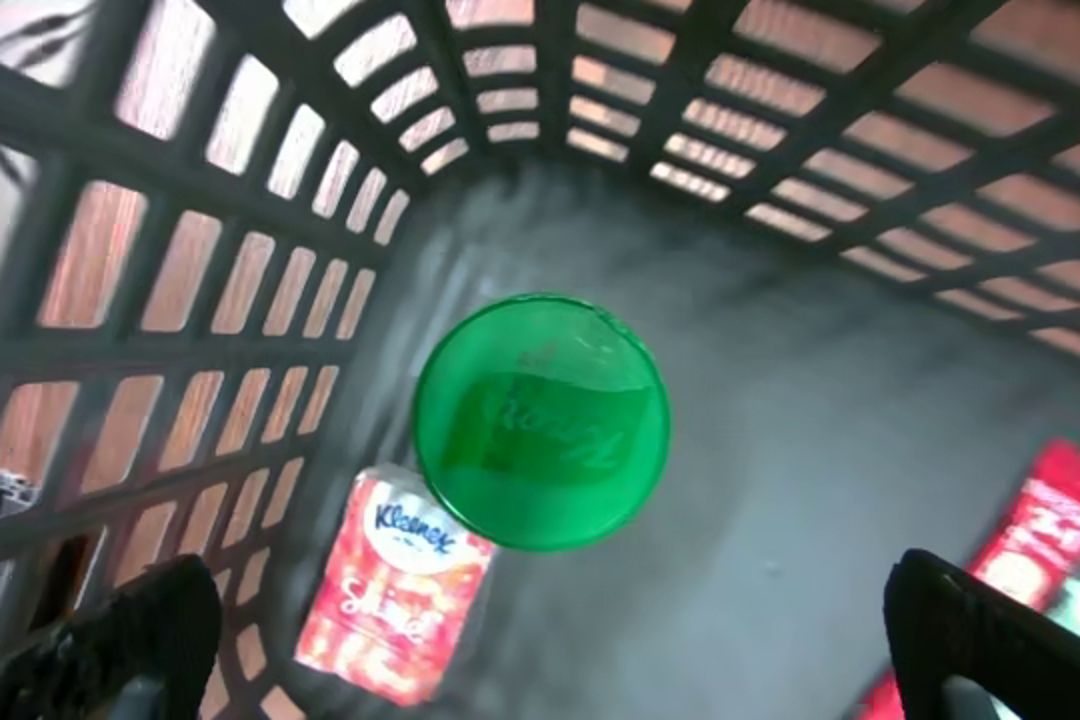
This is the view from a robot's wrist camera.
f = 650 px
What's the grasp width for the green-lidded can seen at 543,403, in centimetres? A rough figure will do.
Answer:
The green-lidded can seen at 543,403: about 6 cm.
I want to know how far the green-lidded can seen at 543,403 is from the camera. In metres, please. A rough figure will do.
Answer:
It's 0.16 m away.
